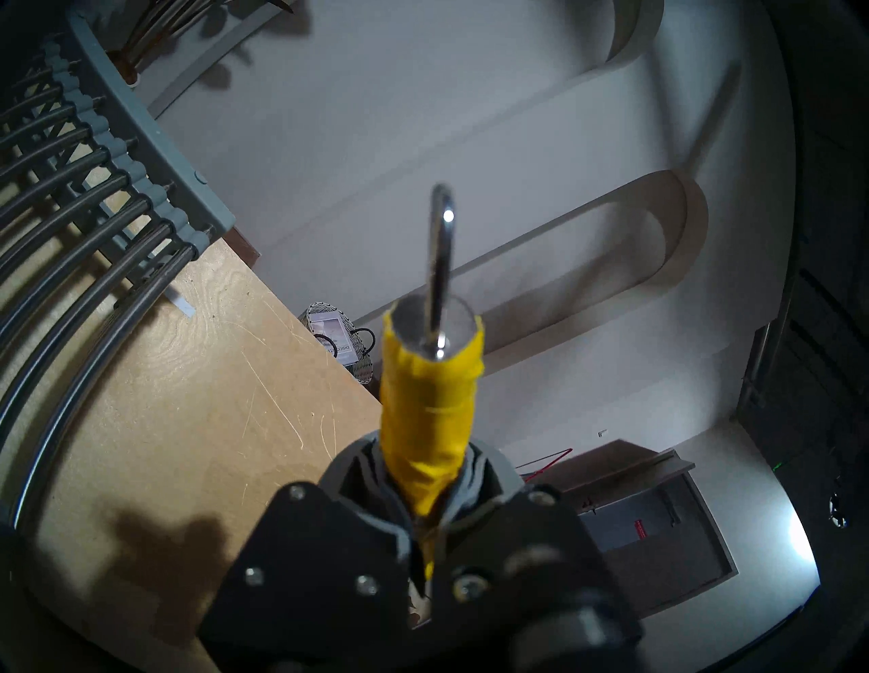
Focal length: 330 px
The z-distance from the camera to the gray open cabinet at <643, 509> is 392.1 cm.
